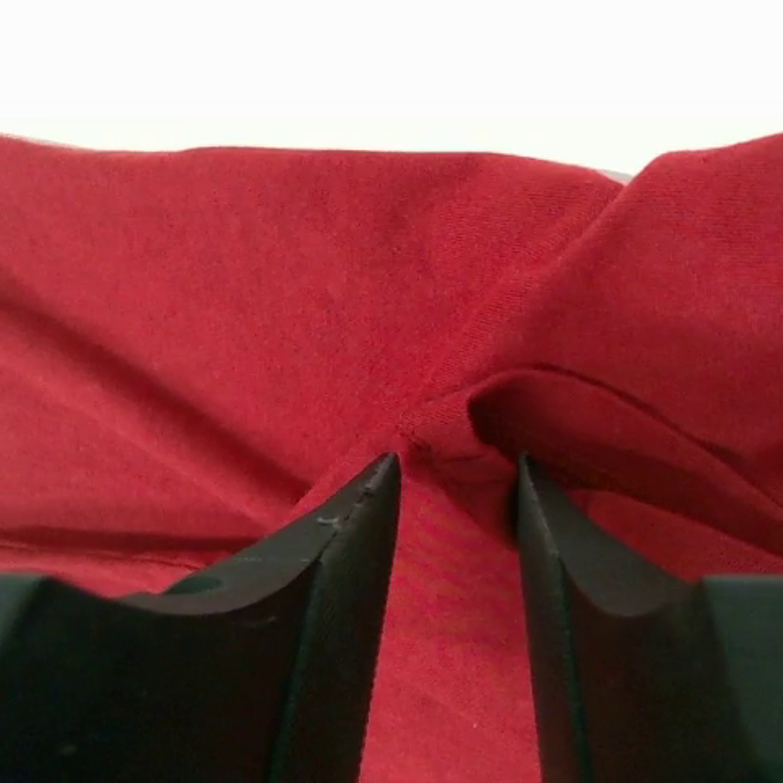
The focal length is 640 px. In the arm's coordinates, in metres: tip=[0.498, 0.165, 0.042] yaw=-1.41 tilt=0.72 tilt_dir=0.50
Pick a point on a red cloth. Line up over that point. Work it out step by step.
Red cloth: at (736, 341)
Where the gripper would land: (464, 460)
Gap right in the image ≈ 0.060 m
Gap up in the image ≈ 0.031 m
Image right, in the arm's axes = (cos(yaw), sin(yaw)) = (cos(-1.41), sin(-1.41)) = (0.160, -0.987)
Image up, in the arm's axes = (-sin(yaw), cos(yaw)) = (0.987, 0.160)
Move = gap right * image right + gap up * image up = 0.060 * (0.160, -0.987) + 0.031 * (0.987, 0.160) = (0.040, -0.054) m
Target = tip + move = (0.498, 0.165) + (0.040, -0.054) = (0.538, 0.111) m
Length of the move = sqrt(0.040^2 + (-0.054)^2) = 0.067 m
Lined up already (within 0.02 m)? 0.067 >= 0.02, so no
